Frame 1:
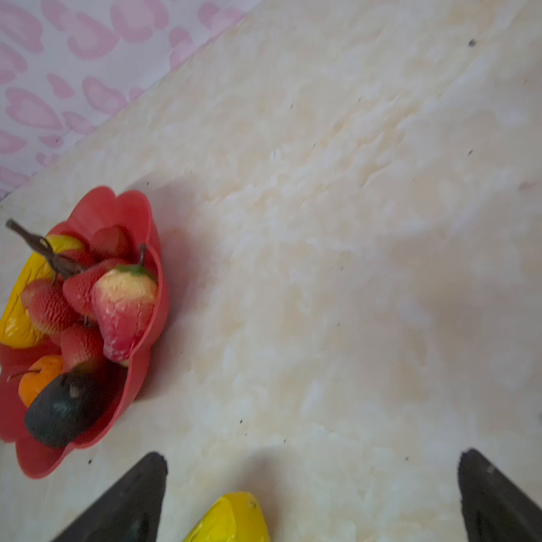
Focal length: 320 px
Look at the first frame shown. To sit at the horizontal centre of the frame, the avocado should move right.
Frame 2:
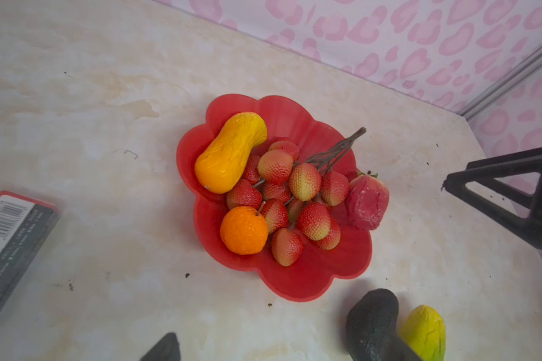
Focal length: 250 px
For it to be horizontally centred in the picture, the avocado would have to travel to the left.
